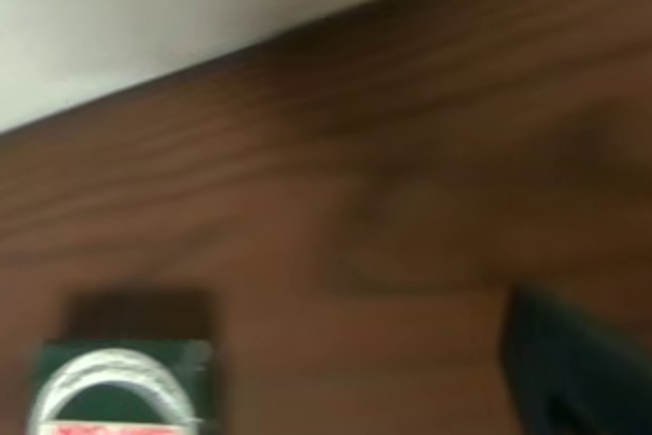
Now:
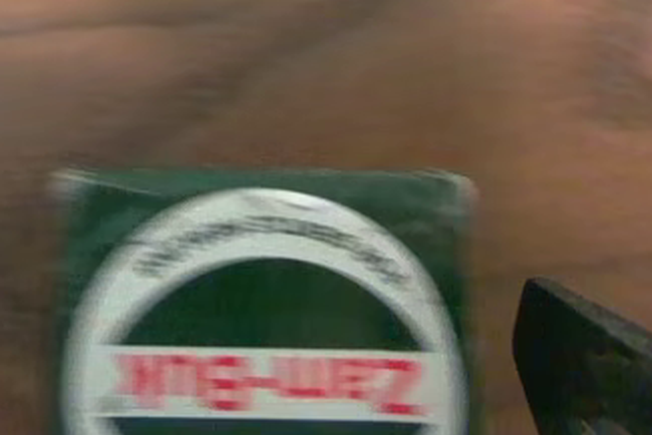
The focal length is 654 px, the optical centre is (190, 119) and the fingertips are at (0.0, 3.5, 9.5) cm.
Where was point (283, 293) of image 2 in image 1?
[121, 397]
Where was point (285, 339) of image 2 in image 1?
[121, 418]
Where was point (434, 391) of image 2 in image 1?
out of view
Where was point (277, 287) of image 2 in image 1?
[120, 395]
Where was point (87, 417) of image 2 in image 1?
out of view
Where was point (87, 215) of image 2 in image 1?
[43, 360]
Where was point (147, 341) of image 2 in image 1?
[64, 418]
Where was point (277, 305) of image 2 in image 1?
[118, 402]
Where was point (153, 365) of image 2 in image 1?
[67, 429]
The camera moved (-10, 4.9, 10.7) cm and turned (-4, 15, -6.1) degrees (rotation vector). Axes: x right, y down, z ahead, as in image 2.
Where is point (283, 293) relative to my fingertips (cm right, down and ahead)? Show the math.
Same point in image 1: (121, 397)
Lens distortion: small
Corrected for the turn = (121, 397) rotated by (4, -15, 6.1) degrees = (-86, 343)
Parallax in x = -86 − 283 = -369 px
Pixels from centre = -86 − 190 = -276 px
Depth = (focal length × move right − pixels from centre × move ahead) / parallax = (654 × (-10) − (-276) × 10.7) / (-369) = (-6540 − (-2953.2)) / (-369) = -3586.8 / (-369) = 9.7 cm
Right of the camera = (x − centre x) × depth / focal length = (283 − 190) × 9.7 / 654 = 1.4 cm
Down from the camera = (y − centre y) × depth / focal length = (293 − 119) × 9.7 / 654 = 2.6 cm
Offset = (right, down, depth) − fingertips = (1.4, 2.6, 9.7) − (0.0, 3.5, 9.5) = (1.4, -0.9, 0.2) cm
Between the fingers? maybe
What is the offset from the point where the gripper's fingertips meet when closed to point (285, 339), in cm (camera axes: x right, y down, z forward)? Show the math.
Same point in image 1: (121, 418)
Lens distortion: small
Corrected for the turn = (121, 418) rotated by (4, -15, 6.1) degrees = (-88, 364)
Parallax in x = -88 − 285 = -373 px
Pixels from centre = -88 − 190 = -278 px
Depth = (focal length × move right − pixels from centre × move ahead) / parallax = (654 × (-10) − (-278) × 10.7) / (-373) = (-6540 − (-2974.6)) / (-373) = -3565.4 / (-373) = 9.6 cm
Right of the camera = (x − centre x) × depth / focal length = (285 − 190) × 9.6 / 654 = 1.4 cm
Down from the camera = (y − centre y) × depth / focal length = (339 − 119) × 9.6 / 654 = 3.2 cm
Offset = (right, down, depth) − fingertips = (1.4, 3.2, 9.6) − (0.0, 3.5, 9.5) = (1.4, -0.3, 0.1) cm
Between the fingers? yes
